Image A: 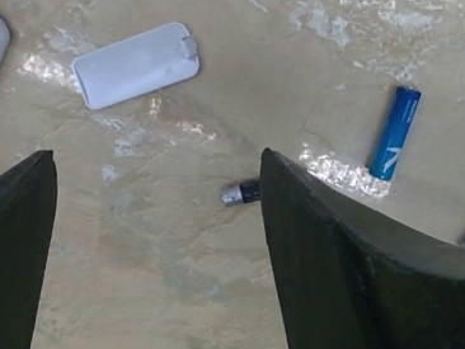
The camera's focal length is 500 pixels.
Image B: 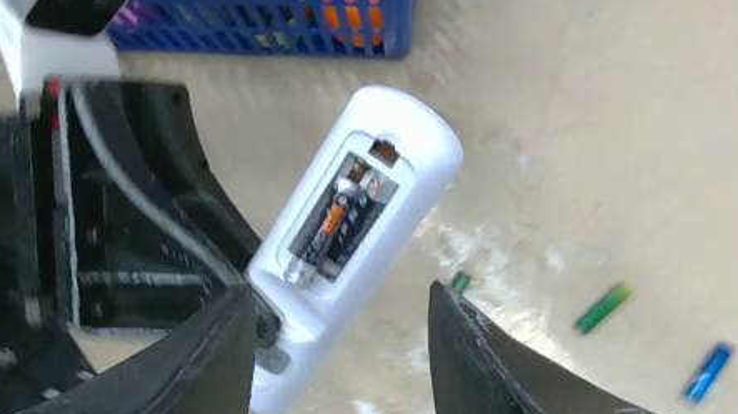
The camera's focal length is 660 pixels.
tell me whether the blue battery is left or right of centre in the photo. right
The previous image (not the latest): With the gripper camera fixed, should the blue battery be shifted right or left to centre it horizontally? left
